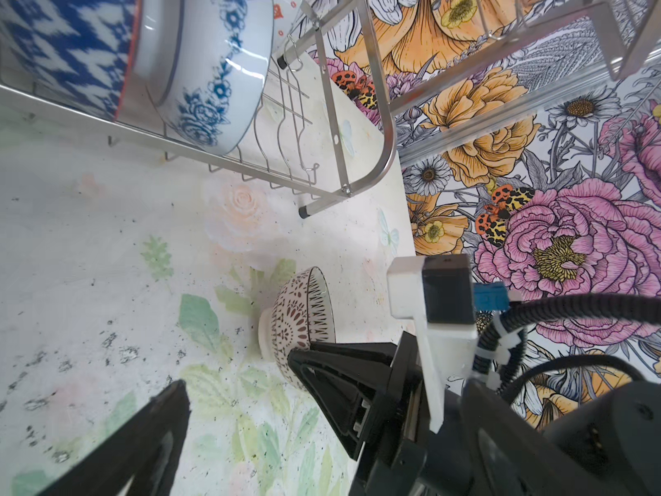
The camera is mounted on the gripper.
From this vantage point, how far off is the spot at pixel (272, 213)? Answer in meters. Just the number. 0.342
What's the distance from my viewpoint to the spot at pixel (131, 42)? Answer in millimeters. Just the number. 113
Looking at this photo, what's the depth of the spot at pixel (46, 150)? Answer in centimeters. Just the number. 18.1
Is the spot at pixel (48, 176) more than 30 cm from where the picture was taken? Nope
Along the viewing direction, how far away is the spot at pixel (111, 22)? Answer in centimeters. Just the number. 10.7
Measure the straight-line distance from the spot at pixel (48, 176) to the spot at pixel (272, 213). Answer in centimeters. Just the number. 19.9
